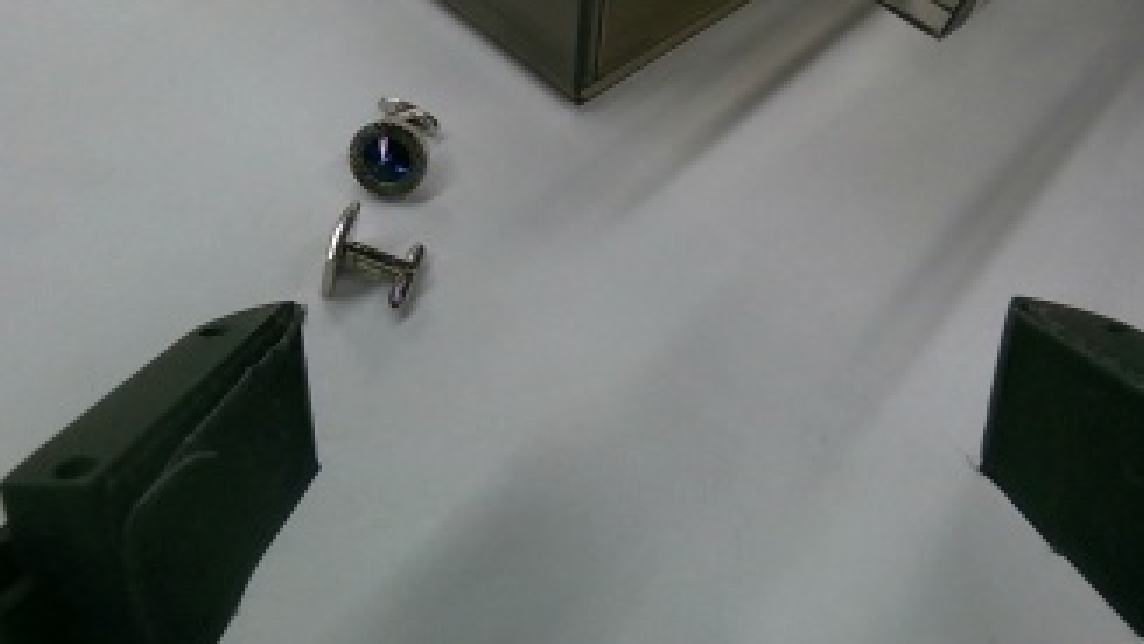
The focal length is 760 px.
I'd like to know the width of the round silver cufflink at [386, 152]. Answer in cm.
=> 1.7 centimeters
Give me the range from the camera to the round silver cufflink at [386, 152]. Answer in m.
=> 0.175 meters
